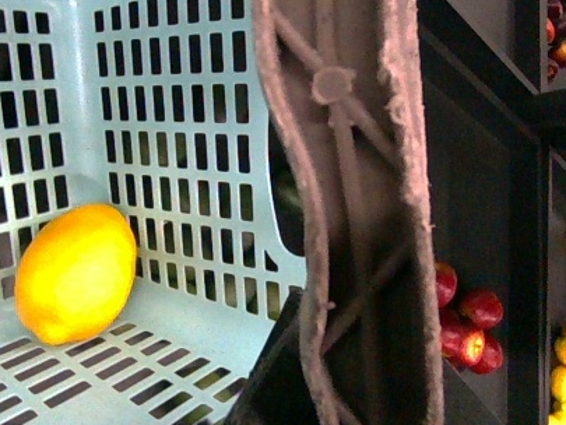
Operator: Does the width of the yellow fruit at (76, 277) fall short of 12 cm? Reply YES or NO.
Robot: YES
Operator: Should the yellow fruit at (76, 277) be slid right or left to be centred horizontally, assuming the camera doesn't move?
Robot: Right
